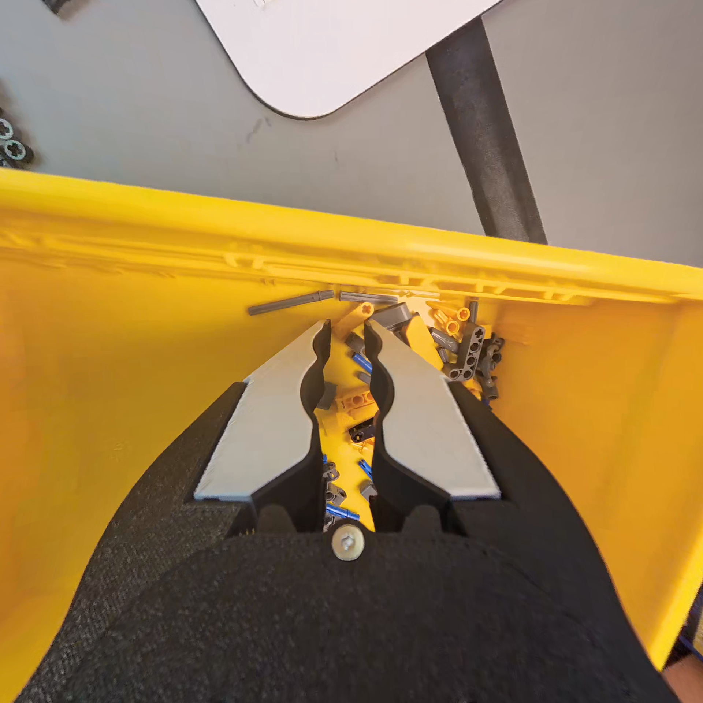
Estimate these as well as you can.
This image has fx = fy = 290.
the point at (4, 610) to the yellow beam near (356, 314) dist = 24 centimetres.
the yellow beam near (356, 314) depth = 15 centimetres.
line length the point at (599, 216) to the point at (252, 139) = 19 centimetres.
the point at (690, 432) range from camera = 9 centimetres.
sensor-to-point at (252, 139) distance = 13 centimetres.
straight-line distance the point at (353, 156) to the point at (480, 441) = 14 centimetres.
additional distance the point at (4, 610) beyond the point at (143, 258) = 7 centimetres.
